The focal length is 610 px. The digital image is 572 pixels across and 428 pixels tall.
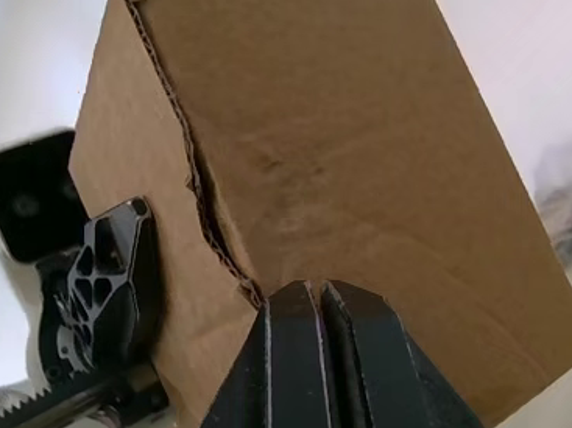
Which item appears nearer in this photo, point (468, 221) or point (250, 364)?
point (250, 364)

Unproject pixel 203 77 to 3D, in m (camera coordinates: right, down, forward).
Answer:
(-0.015, -0.024, 0.111)

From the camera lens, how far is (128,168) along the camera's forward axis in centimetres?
13.3

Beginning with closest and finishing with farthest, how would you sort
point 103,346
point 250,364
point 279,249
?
1. point 250,364
2. point 279,249
3. point 103,346

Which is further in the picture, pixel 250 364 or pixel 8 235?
pixel 8 235

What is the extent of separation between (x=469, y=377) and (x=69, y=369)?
4.90 inches

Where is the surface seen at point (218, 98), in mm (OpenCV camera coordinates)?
(-12, -20, 111)

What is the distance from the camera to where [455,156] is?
0.129 metres

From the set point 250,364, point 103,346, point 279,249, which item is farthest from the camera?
point 103,346

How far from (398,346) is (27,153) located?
7.10 inches

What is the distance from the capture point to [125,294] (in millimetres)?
142

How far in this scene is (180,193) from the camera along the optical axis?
0.115 meters

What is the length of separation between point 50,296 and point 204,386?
0.285 feet

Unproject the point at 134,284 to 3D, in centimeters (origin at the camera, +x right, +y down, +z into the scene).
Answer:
(-3.4, 1.6, 13.6)

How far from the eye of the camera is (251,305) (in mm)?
106

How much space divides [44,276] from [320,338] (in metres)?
0.157

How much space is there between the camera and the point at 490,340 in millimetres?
118

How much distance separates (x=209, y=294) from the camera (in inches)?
4.62

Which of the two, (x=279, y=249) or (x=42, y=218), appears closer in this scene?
(x=279, y=249)

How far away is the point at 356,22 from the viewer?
0.129 meters

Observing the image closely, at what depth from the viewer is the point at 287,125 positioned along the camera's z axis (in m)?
0.115

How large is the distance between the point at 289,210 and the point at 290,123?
0.017 metres

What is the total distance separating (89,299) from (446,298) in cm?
9.4
